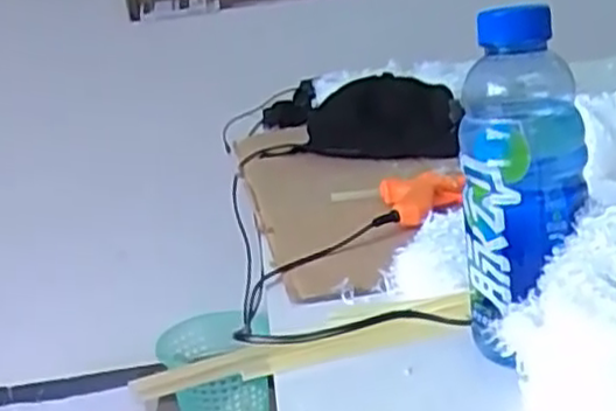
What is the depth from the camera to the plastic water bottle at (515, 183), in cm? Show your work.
Edge pixels: (486, 9), (513, 366)
True size parallel to the image plane ≈ 20.1 cm
Size in pixels = √((513 − 486)² + (366 − 9)²) = 358 px
Focal length ≈ 810 px
Depth = focal length × true size ÷ size in pixels = 810 × 20.1 ÷ 358 = 45.5 cm
